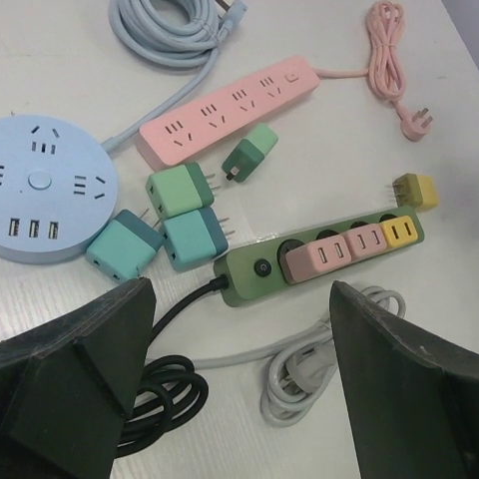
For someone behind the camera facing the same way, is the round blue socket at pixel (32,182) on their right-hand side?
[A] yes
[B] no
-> B
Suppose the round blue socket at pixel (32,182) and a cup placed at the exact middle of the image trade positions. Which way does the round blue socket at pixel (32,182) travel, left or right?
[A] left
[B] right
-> B
